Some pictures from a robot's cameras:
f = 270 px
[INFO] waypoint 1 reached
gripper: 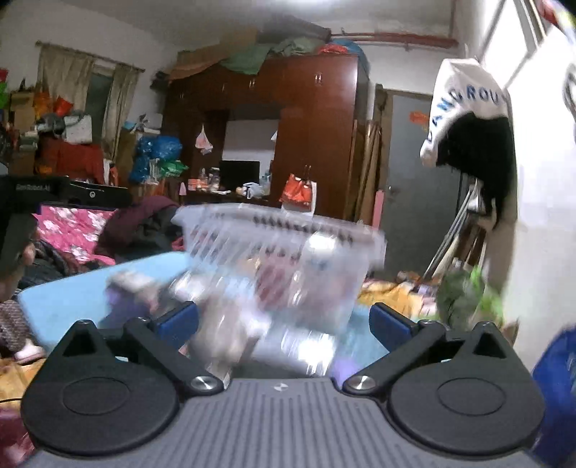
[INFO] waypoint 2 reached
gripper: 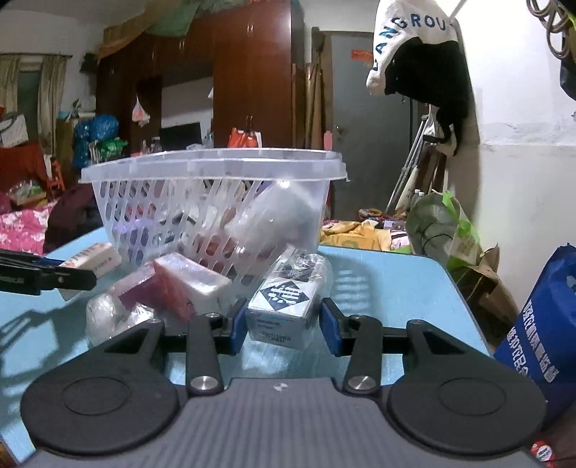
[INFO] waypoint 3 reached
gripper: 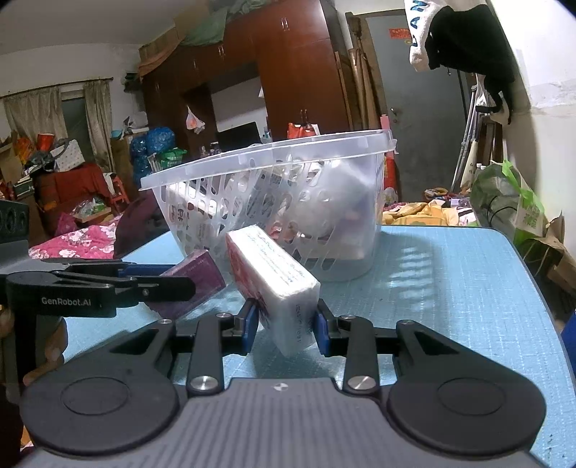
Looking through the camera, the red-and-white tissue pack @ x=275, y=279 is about 0.12 m away.
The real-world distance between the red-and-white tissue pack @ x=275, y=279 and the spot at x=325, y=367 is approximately 0.09 m.
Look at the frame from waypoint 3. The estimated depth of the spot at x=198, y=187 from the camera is 0.26 m.
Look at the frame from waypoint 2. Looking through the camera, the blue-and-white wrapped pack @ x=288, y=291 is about 0.13 m away.
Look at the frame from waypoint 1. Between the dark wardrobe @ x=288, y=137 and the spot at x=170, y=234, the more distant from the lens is the dark wardrobe @ x=288, y=137.
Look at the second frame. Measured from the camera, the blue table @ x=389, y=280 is 0.28 m away.
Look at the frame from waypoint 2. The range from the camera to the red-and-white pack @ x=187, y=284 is 0.18 m.
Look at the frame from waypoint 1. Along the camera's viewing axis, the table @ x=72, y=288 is 0.32 m out.
